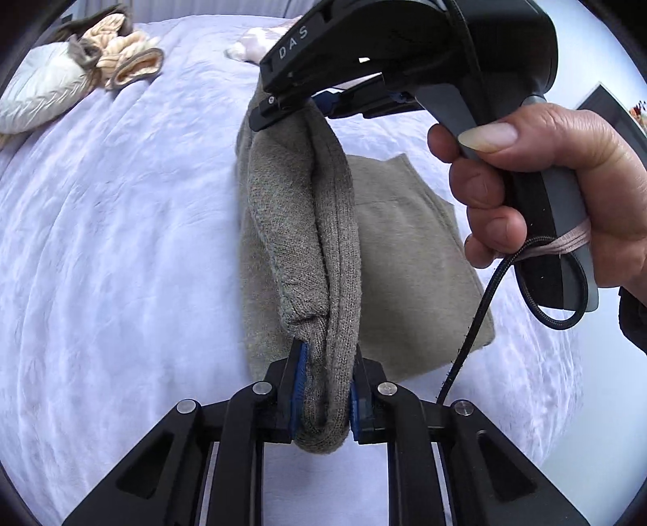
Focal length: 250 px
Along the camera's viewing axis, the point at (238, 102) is 35.4 centimetres out.
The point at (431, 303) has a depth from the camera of 24.3 centimetres.
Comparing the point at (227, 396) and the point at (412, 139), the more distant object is the point at (412, 139).
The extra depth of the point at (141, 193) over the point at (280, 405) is 17.0 centimetres.
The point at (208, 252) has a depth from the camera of 20.7 centimetres.
